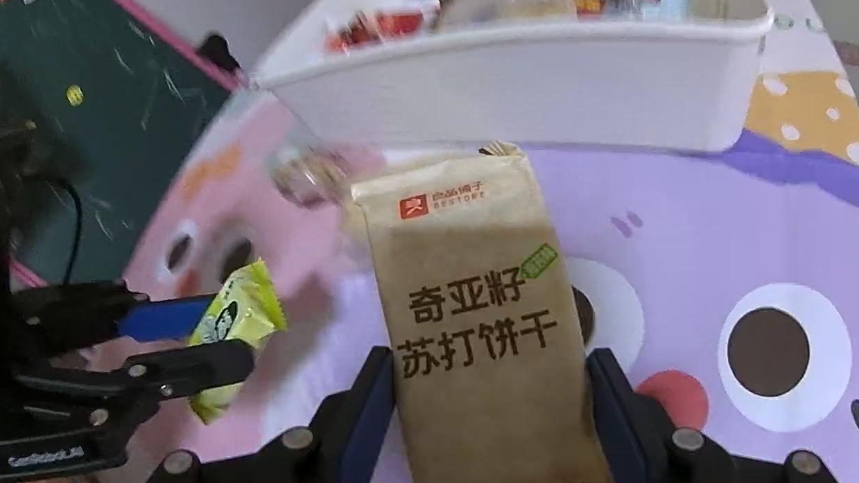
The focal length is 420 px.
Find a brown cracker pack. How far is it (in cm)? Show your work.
Location: (489, 350)
Opposite edges: (395, 377), (582, 336)
Apparent size = √((582 − 395)² + (377 − 336)²) = 191 px
Actual size ≈ 5.1 cm
Depth = focal length × actual size / apparent size = 420 × 5.1 / 191 = 11.2 cm
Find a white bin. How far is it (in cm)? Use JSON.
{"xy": [525, 101], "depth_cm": 20.9}
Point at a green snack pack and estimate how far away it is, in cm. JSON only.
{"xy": [239, 330], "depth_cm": 14.8}
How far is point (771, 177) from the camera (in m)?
0.186
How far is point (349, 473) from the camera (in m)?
0.073
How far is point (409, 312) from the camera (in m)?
0.117
